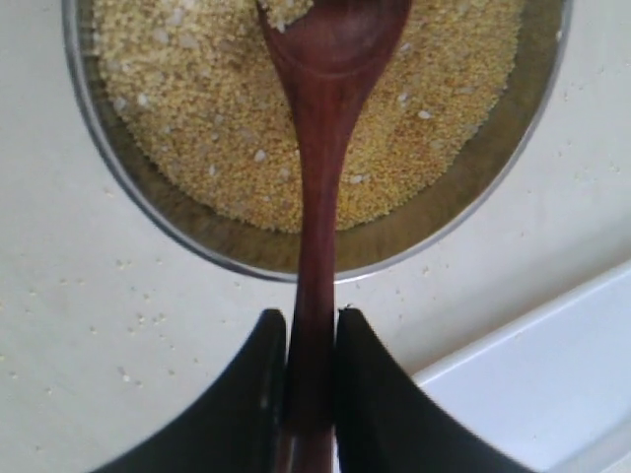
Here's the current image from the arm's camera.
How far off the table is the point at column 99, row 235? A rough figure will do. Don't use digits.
zero millimetres
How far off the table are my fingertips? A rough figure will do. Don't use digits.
ninety-two millimetres
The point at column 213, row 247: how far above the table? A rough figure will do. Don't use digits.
sixty-three millimetres
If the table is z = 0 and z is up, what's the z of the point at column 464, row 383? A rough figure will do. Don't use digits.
zero millimetres
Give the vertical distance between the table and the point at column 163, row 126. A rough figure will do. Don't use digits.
forty-five millimetres
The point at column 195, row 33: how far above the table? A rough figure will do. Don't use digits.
forty-three millimetres
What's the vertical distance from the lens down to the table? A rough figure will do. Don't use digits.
one hundred eighty-three millimetres
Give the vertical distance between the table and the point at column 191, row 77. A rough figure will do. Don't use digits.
forty-four millimetres
